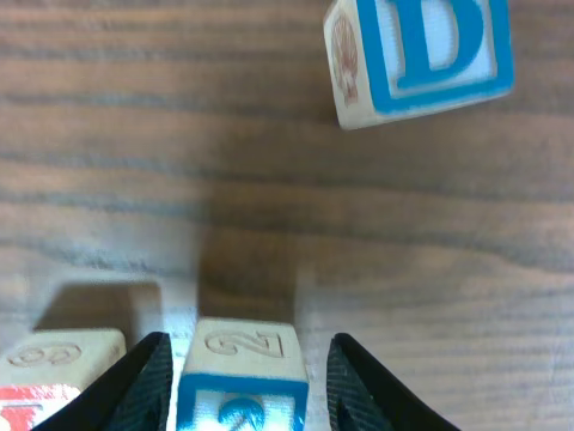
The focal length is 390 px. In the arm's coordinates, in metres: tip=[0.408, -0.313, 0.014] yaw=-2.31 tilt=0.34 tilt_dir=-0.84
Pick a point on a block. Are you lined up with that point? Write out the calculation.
Block: at (244, 383)
Where the gripper would land: (241, 353)
Error right in the picture ≈ 0.001 m
Error up in the picture ≈ -0.002 m
Picture right, in the arm's axes = (cos(yaw), sin(yaw)) = (cos(-2.31), sin(-2.31)) = (-0.674, -0.739)
Picture up, in the arm's axes = (-sin(yaw), cos(yaw)) = (0.739, -0.674)
Move = error right × picture right + error up × picture up = 0.001 × (-0.674, -0.739) + (-0.002) × (0.739, -0.674) = (-0.002, 0.001) m
New position = tip + move = (0.408, -0.313) + (-0.002, 0.001) = (0.406, -0.312) m
Distance to move = √((-0.002)² + 0.001²) = 0.002 m
Lined up (within 0.02 m)? 0.002 < 0.02, so yes
